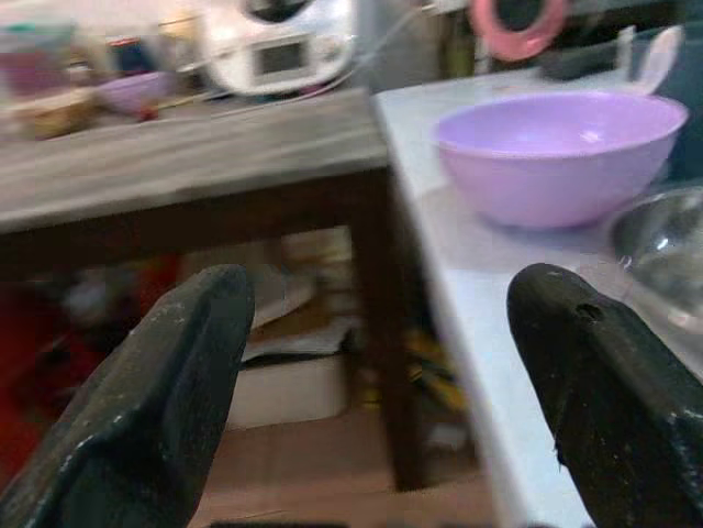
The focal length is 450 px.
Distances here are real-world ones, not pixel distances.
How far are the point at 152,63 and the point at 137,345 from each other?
3.645ft

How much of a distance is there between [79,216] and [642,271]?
0.528m

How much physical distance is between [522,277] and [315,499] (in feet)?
3.022

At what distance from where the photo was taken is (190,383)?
0.214 ft

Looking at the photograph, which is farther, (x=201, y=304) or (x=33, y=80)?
(x=33, y=80)

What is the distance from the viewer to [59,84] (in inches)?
35.65

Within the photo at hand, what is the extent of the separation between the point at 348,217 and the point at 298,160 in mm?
88

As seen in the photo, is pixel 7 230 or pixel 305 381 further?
pixel 305 381

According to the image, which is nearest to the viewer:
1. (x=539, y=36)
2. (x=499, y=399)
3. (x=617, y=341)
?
(x=617, y=341)

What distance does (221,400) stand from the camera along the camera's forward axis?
80 millimetres

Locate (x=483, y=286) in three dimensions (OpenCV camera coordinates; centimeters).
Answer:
(6.9, 1.3, 24.0)

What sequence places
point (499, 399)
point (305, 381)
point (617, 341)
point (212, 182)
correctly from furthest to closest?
point (305, 381), point (212, 182), point (499, 399), point (617, 341)

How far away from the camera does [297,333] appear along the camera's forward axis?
0.920m

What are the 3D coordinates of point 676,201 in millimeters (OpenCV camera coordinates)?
(165, -31, 229)

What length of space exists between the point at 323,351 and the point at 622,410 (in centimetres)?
86.6

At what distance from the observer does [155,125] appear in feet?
2.593

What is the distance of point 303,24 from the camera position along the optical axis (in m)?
0.791

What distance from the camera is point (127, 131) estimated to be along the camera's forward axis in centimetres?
79.2

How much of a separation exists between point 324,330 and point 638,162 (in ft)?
2.457

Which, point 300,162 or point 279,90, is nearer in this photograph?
point 300,162

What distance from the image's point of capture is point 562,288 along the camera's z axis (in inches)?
3.25

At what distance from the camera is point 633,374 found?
0.061 meters

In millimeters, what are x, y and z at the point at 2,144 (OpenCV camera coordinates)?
(-684, -228, 864)
